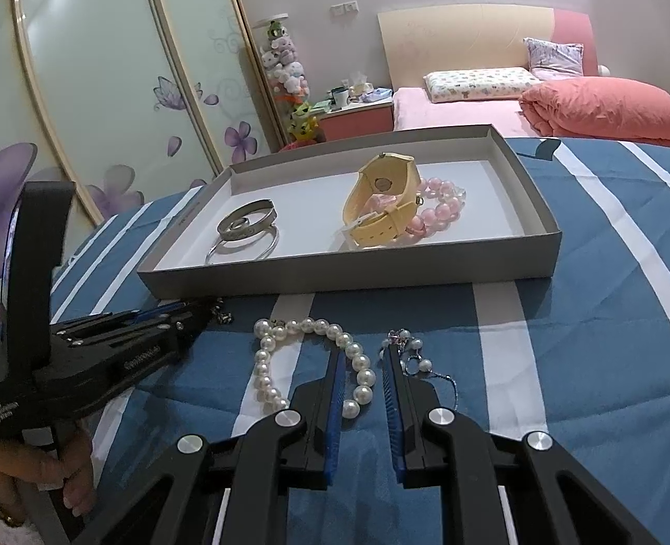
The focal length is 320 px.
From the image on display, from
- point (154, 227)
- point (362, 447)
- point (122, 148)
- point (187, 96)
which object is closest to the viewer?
point (362, 447)

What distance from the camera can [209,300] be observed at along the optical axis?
0.242 metres

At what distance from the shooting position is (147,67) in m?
1.035

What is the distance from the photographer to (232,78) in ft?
5.446

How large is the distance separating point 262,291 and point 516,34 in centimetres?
222.9

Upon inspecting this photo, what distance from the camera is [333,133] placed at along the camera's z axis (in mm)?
1879

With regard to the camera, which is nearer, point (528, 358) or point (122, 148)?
point (528, 358)

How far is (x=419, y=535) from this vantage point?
0.311 ft

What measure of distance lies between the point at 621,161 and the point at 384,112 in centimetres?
168.0

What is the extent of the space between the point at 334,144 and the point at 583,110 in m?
0.952

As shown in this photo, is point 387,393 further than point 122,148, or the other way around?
point 122,148

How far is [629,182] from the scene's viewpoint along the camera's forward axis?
214 millimetres

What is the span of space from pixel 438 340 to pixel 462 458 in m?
0.109

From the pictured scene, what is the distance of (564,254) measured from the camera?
179mm

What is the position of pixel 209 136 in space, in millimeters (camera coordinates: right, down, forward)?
(-659, -691, 1461)

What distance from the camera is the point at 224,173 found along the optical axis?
0.384m

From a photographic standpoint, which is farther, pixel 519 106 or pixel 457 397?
pixel 519 106

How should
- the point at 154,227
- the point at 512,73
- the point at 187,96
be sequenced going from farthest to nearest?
the point at 512,73
the point at 187,96
the point at 154,227

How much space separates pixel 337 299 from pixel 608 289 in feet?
0.589

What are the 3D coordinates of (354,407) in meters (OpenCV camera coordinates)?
(0.008, 0.064, 0.144)

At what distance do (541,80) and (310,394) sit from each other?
202.4cm

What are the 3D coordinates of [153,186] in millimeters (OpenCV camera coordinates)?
(-771, -356, 1165)

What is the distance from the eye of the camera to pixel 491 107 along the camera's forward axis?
1.292m
